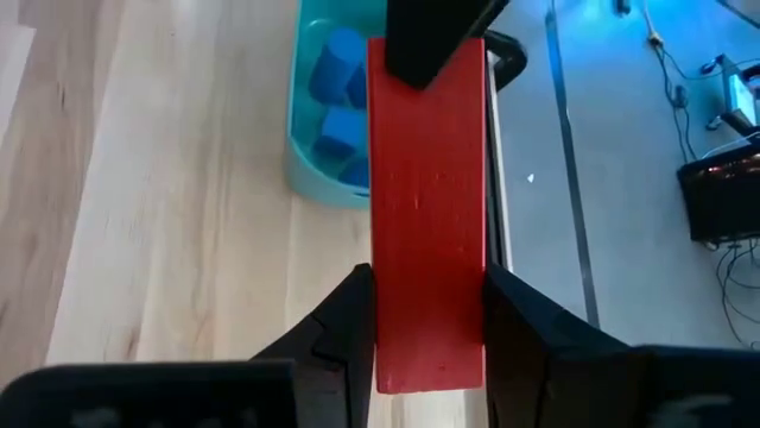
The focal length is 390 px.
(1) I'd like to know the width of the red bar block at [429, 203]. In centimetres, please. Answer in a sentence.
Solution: The estimated width of the red bar block at [429, 203] is 2.7 centimetres.
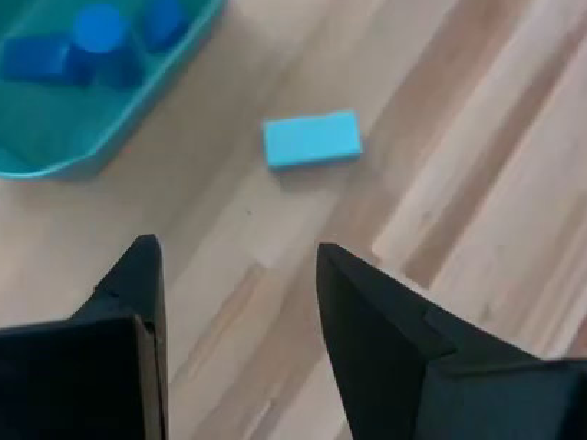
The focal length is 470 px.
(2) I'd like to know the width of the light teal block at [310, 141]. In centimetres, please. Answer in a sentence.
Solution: The estimated width of the light teal block at [310, 141] is 3.2 centimetres.
